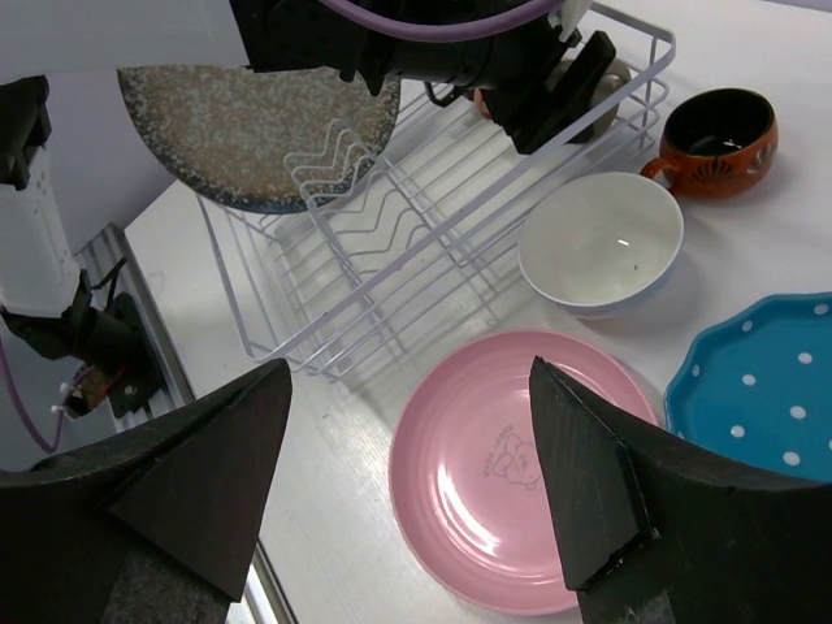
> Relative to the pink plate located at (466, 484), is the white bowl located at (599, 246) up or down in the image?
up
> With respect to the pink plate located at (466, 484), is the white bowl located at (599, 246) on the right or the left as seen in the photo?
right
